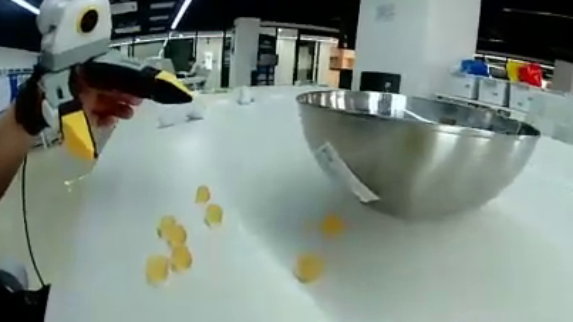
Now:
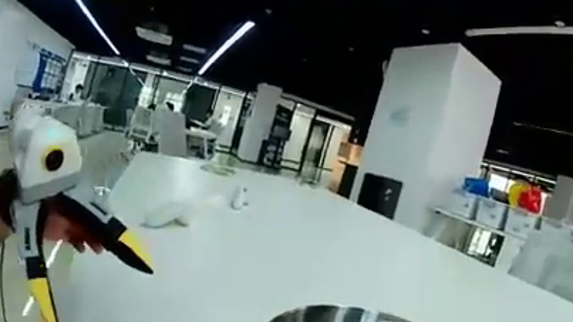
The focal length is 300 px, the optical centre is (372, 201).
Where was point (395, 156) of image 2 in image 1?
[388, 50]
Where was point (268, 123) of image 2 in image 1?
[252, 54]
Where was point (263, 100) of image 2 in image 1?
[243, 33]
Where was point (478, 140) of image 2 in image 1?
[469, 27]
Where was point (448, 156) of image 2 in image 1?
[441, 43]
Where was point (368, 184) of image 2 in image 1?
[367, 80]
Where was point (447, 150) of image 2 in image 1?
[439, 37]
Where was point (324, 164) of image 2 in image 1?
[319, 77]
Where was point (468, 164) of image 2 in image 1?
[463, 50]
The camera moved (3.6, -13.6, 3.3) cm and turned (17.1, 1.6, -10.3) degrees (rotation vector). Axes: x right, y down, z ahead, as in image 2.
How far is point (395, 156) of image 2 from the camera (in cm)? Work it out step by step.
Match in image 1: (388, 50)
Lens distortion: too large to triangulate
Estimated depth ≈ 323.4 cm
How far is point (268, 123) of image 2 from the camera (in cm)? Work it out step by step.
Match in image 1: (252, 54)
Lens distortion: too large to triangulate
Estimated depth ≈ 596.5 cm
